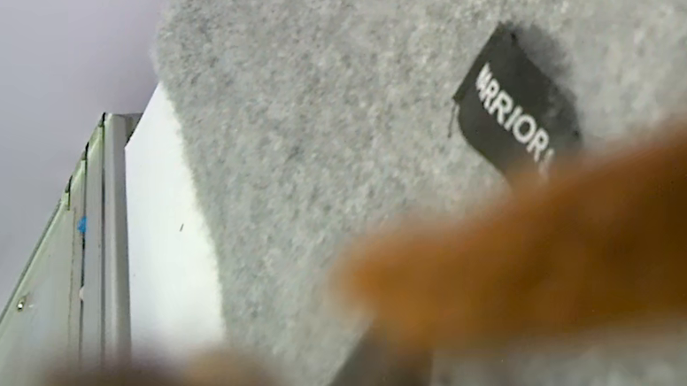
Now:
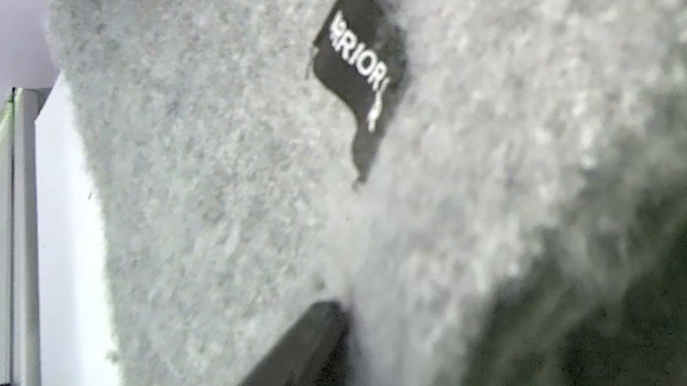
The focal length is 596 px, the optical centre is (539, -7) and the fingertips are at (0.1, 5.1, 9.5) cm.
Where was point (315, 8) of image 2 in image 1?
[452, 60]
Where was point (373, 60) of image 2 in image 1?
[532, 127]
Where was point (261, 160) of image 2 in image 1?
[393, 220]
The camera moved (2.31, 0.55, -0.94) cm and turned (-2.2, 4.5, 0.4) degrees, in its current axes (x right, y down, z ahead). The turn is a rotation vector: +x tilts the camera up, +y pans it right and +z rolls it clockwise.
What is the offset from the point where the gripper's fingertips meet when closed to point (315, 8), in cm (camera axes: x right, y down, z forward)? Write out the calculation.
In image 1: (452, 60)
Lens distortion: small
Without the rotation = (452, 60) rotated by (2.2, -4.5, -0.4) degrees = (404, 38)
Parallax in x = 404 - 315 = 89 px
Pixels from centre = 404 - 539 = -135 px
Depth = (focal length × move right - pixels from centre × move ahead) / parallax = (596 × 2.31 - (-135) × (-0.94)) / 89 = (1376.76 - 126.9) / 89 = 1249.86 / 89 = 14.0 cm
Right of the camera = (x - centre x) × depth / focal length = (315 - 539) × 14.0 / 596 = -5.3 cm
Down from the camera = (y - centre y) × depth / focal length = (8 - (-7)) × 14.0 / 596 = 0.4 cm
Offset = (right, down, depth) - fingertips = (-5.3, 0.4, 14.0) - (0.1, 5.1, 9.5) = (-5.4, -4.7, 4.5) cm
Would closing now pinch that exact spot? no
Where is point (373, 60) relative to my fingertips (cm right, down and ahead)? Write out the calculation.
In image 1: (532, 127)
Lens distortion: small
Without the rotation = (532, 127) rotated by (2.2, -4.5, -0.4) degrees = (486, 104)
Parallax in x = 486 - 373 = 113 px
Pixels from centre = 486 - 539 = -53 px
Depth = (focal length × move right - pixels from centre × move ahead) / parallax = (596 × 2.31 - (-53) × (-0.94)) / 113 = (1376.76 - 49.82) / 113 = 1326.94 / 113 = 11.7 cm
Right of the camera = (x - centre x) × depth / focal length = (373 - 539) × 11.7 / 596 = -3.3 cm
Down from the camera = (y - centre y) × depth / focal length = (60 - (-7)) × 11.7 / 596 = 1.3 cm
Offset = (right, down, depth) - fingertips = (-3.3, 1.3, 11.7) - (0.1, 5.1, 9.5) = (-3.4, -3.8, 2.2) cm
Would closing now pinch that exact spot? no
